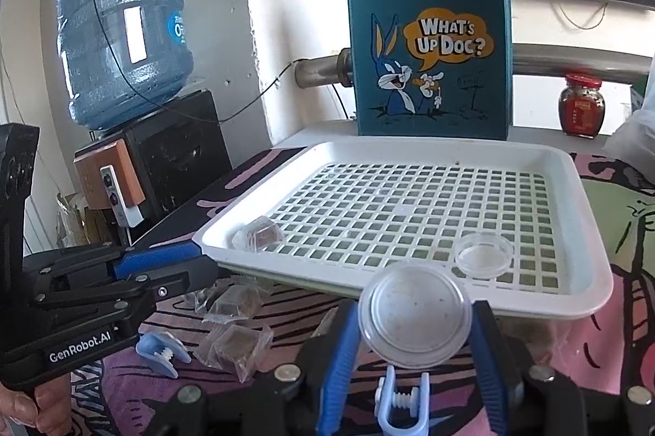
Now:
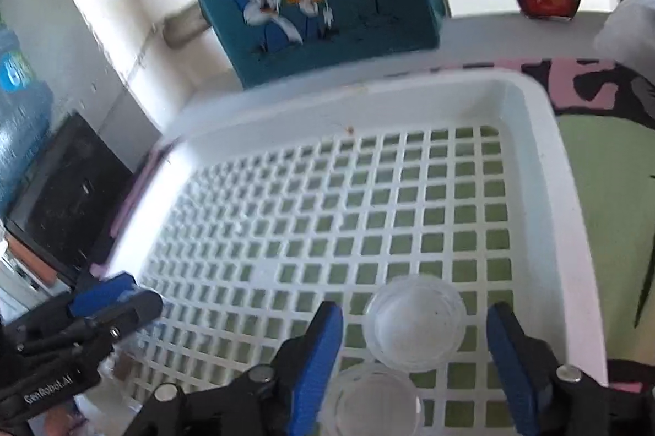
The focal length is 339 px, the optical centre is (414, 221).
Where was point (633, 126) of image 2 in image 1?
[621, 187]
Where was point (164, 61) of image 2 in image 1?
[290, 92]
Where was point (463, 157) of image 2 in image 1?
[524, 187]
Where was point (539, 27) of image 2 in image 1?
[572, 138]
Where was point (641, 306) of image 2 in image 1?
[619, 249]
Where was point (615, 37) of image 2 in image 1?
[617, 142]
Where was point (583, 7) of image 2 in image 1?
[602, 131]
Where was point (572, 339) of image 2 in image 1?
[583, 224]
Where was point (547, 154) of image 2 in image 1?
[570, 176]
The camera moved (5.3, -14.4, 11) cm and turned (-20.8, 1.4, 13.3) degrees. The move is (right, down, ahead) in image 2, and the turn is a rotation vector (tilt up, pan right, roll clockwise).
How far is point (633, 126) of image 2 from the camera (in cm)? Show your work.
Match in image 1: (621, 187)
Lens distortion: too large to triangulate
Depth: about 18.8 cm
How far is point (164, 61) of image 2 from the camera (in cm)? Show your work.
Match in image 1: (290, 92)
Lens distortion: too large to triangulate
Depth: about 38.5 cm
